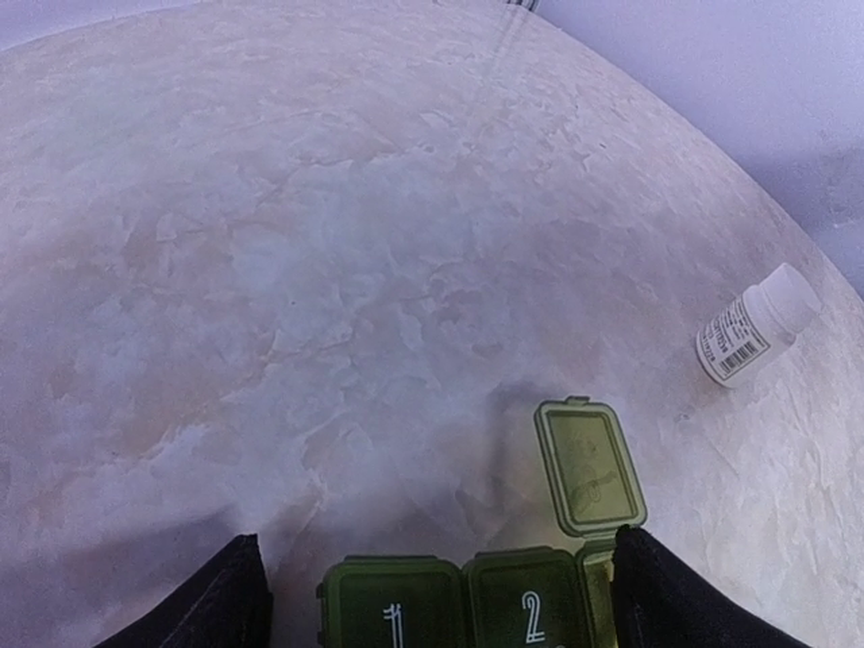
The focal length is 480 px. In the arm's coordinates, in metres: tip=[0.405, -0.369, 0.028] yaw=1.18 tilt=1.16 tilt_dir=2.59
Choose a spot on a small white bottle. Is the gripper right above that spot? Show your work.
Small white bottle: pixel (760, 324)
Where the gripper would land: (439, 560)
Gap right in the picture ~ 0.141 m
Gap up in the picture ~ 0.084 m
Picture right, in the arm's axes = (cos(yaw), sin(yaw)) = (cos(1.18), sin(1.18)) = (0.381, 0.925)
Picture up, in the arm's axes = (-sin(yaw), cos(yaw)) = (-0.925, 0.381)
Move = gap right * picture right + gap up * picture up = 0.141 * (0.381, 0.925) + 0.084 * (-0.925, 0.381) = (-0.024, 0.162) m
Goal = tip + move = (0.405, -0.369) + (-0.024, 0.162) = (0.381, -0.207) m
Length of the move = sqrt((-0.024)**2 + 0.162**2) = 0.164 m
Lined up (within 0.02 m)? 0.164 >= 0.02, so no
